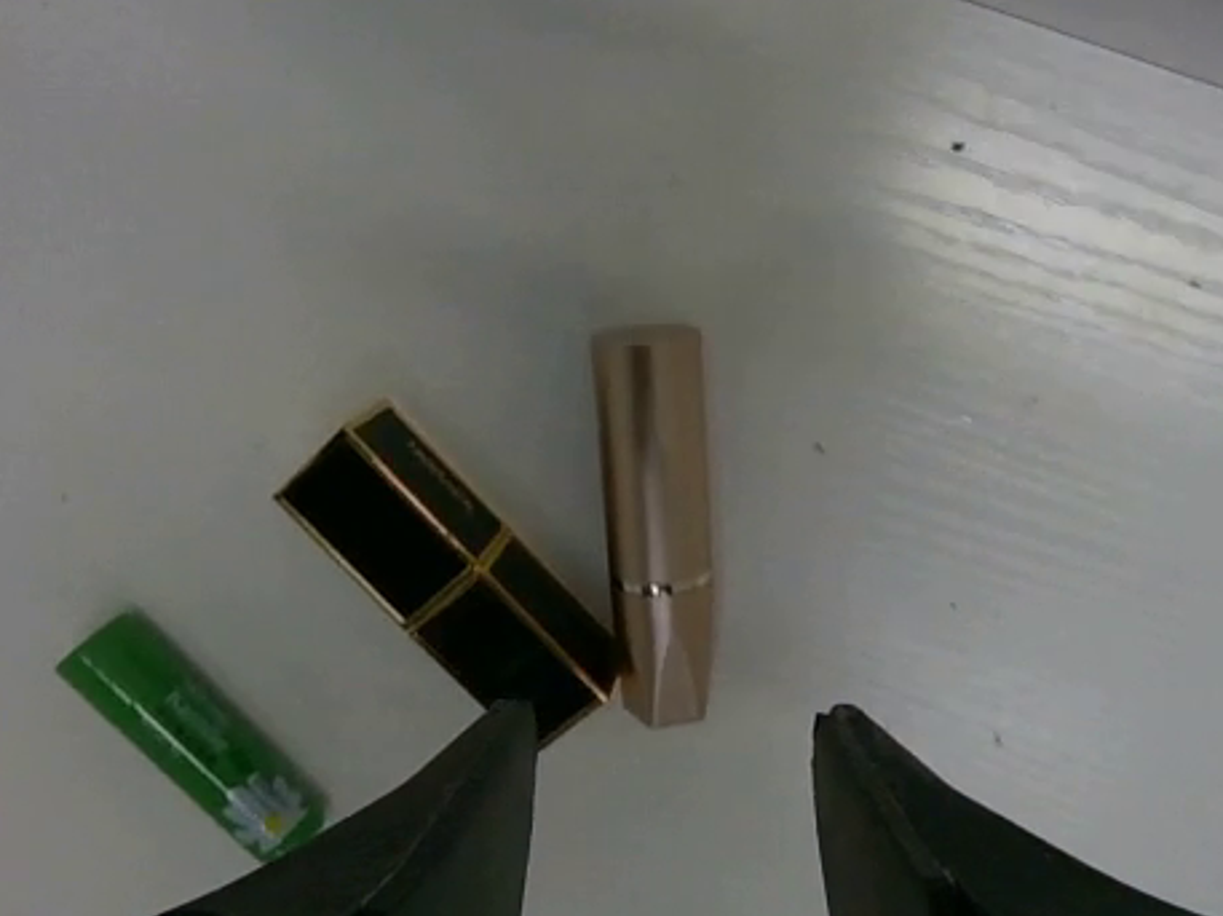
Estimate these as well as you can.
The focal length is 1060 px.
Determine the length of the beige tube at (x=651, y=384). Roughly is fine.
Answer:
About 8 cm
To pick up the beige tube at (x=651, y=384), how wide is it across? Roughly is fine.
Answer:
About 2 cm
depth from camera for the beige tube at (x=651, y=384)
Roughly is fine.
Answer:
About 19 cm
